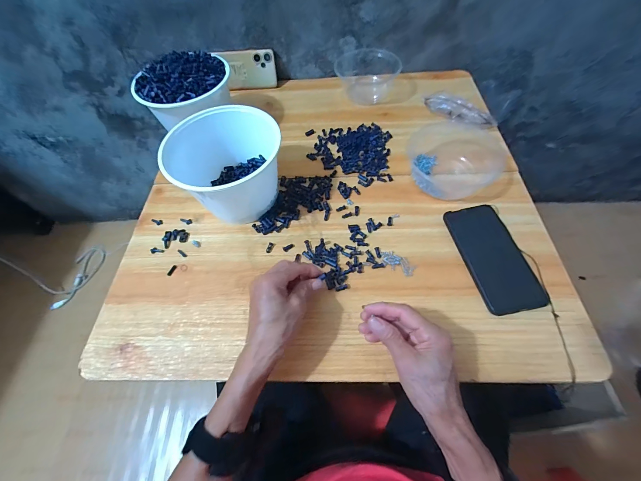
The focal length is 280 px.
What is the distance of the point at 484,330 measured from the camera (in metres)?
0.348

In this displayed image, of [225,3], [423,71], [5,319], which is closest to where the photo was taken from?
[225,3]

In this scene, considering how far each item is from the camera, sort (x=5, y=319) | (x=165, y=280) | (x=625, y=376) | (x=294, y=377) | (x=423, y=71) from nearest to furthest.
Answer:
(x=294, y=377)
(x=165, y=280)
(x=423, y=71)
(x=625, y=376)
(x=5, y=319)

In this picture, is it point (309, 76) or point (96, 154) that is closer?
point (309, 76)

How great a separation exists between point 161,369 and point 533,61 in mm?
969

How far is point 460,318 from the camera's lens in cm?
35.9

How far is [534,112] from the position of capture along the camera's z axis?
76.0 centimetres

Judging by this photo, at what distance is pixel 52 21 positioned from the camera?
0.578m

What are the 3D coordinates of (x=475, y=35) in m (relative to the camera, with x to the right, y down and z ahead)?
(0.343, -0.452, 0.619)

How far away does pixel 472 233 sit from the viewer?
413 mm

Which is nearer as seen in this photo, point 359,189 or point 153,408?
point 359,189

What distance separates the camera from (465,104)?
54.4 centimetres

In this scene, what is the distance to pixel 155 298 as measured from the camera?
40.1 centimetres

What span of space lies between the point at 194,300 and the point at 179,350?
67 millimetres

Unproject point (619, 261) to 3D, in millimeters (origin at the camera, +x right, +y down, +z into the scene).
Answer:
(987, 70, 925)

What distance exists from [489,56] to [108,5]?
823 millimetres

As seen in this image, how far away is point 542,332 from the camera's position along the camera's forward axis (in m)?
0.345

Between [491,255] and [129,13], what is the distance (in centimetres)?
81.2

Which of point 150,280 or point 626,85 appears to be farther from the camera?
point 626,85

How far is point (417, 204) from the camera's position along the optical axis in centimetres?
45.4

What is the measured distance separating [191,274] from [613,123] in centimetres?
116.8

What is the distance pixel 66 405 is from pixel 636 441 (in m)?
1.532

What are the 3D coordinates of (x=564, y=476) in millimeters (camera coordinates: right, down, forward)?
(558, 540, 642)
